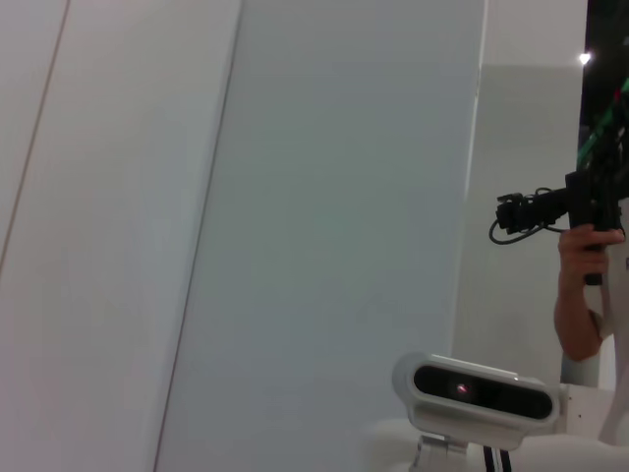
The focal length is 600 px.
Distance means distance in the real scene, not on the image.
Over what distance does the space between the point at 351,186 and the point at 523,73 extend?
120.0cm

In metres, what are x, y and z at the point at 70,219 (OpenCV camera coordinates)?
(-0.234, -0.018, 0.593)

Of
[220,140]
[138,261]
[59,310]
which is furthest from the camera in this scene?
[220,140]

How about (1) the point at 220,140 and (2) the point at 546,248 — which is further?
(2) the point at 546,248

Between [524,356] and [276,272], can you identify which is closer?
[276,272]

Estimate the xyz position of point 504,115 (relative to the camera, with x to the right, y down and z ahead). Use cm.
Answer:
(59.1, -37.0, 181.2)

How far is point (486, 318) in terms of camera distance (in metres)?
1.753

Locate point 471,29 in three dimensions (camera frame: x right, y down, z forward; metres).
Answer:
(0.238, -0.305, 0.879)

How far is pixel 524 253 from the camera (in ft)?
5.757

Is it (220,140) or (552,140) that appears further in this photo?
(552,140)

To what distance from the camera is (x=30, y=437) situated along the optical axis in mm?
575

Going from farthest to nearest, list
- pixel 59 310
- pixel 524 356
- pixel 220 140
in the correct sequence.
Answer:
pixel 524 356, pixel 220 140, pixel 59 310

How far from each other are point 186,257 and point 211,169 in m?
0.143

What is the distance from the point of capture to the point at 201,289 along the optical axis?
2.864ft

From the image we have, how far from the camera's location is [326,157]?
0.879m

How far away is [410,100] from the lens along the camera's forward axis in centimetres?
87.5

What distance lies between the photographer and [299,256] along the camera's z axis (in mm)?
859

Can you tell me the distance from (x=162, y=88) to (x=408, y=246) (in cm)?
38.7

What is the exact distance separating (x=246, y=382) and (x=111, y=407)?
194mm

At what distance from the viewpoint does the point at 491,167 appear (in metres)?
1.794

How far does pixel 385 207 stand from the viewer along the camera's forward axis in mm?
852

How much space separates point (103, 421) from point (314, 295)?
0.315 metres

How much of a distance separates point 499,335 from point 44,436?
4.628 ft
